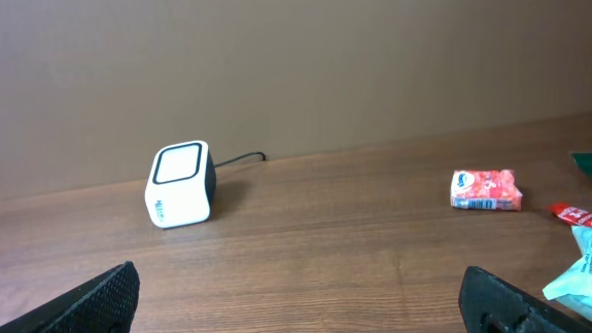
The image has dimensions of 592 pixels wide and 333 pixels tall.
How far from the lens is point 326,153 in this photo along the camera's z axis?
62.4cm

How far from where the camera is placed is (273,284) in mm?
357

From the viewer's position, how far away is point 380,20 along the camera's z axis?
52.7cm

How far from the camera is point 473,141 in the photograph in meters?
0.556

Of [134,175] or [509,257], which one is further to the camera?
[134,175]

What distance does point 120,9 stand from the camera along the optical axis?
540 mm

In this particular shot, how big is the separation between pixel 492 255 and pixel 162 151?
48.0 centimetres

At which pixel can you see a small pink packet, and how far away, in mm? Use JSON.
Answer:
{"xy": [485, 190], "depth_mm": 388}

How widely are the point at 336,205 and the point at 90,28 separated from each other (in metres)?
0.503

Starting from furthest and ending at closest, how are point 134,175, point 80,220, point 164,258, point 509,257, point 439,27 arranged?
point 134,175
point 80,220
point 439,27
point 164,258
point 509,257

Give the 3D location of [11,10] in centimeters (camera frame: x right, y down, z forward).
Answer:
(-47.2, -25.9, 55.0)

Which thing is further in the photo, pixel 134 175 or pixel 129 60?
pixel 134 175

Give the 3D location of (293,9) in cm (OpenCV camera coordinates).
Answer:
(-0.3, -25.1, 52.6)

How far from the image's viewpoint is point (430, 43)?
53.9 centimetres

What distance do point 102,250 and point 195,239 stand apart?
0.464ft

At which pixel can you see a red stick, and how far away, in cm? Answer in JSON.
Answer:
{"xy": [586, 215], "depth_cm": 34.2}

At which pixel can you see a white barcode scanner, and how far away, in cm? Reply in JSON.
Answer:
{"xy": [180, 187], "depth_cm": 47.5}

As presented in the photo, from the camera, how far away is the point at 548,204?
0.383 m

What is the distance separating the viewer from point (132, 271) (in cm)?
9.3

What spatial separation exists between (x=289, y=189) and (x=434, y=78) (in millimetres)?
313
